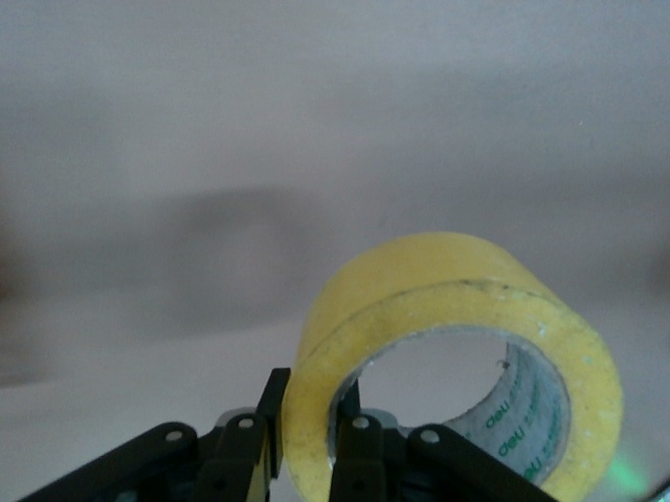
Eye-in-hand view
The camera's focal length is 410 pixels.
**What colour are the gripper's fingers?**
Black

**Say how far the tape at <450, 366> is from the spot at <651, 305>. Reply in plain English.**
Between the tape at <450, 366> and the spot at <651, 305>, the distance is 24 cm.

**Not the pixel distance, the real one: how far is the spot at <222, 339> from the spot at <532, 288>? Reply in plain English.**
The 3D distance between the spot at <222, 339> and the spot at <532, 288> comes to 28 cm.

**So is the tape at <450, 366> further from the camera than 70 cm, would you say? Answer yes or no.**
no

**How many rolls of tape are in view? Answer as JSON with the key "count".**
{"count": 1}

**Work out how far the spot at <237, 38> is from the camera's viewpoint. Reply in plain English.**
From the viewpoint of this photo, the spot at <237, 38> is 25 cm away.

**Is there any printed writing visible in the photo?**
Yes, there is green printed writing in view.

